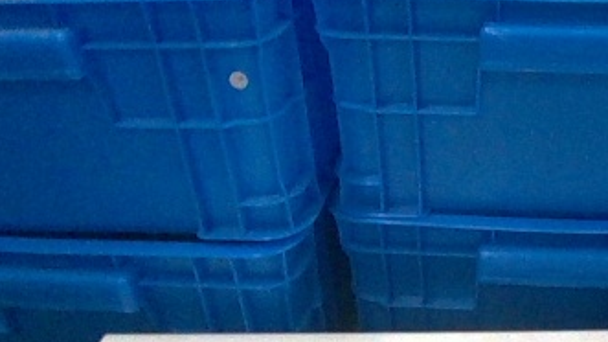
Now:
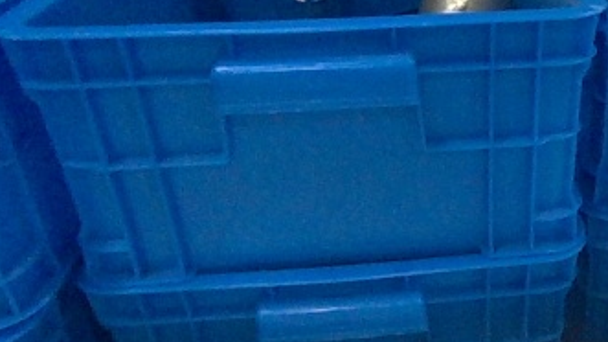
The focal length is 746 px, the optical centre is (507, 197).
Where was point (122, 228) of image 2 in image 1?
[377, 165]
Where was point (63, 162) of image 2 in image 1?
[339, 102]
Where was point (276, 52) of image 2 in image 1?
[537, 17]
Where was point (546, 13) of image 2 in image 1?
out of view
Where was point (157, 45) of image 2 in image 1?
[437, 4]
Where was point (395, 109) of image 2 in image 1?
out of view
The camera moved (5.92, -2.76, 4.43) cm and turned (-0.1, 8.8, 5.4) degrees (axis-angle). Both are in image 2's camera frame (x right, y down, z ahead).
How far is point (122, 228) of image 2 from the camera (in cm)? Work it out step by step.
Match in image 1: (377, 165)
Lens distortion: small
Without the rotation = (377, 165) rotated by (0.1, -8.8, -5.4) degrees = (252, 181)
Shift in x = 252 - 122 = 130 px
Pixels from centre = 252 - 507 = -255 px
Depth = (focal length * move right - pixels from centre * move ahead) / shift = (746 * 5.92 - (-255) * 4.43) / 130 = (4416.32 - (-1129.65)) / 130 = 5545.97 / 130 = 42.7 cm
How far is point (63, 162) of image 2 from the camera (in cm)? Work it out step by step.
Match in image 1: (339, 102)
Lens distortion: small
Without the rotation = (339, 102) rotated by (0.1, -8.8, -5.4) degrees = (205, 119)
Shift in x = 205 - 63 = 142 px
Pixels from centre = 205 - 507 = -302 px
Depth = (focal length * move right - pixels from centre * move ahead) / shift = (746 * 5.92 - (-302) * 4.43) / 142 = (4416.32 - (-1337.86)) / 142 = 5754.18 / 142 = 40.5 cm
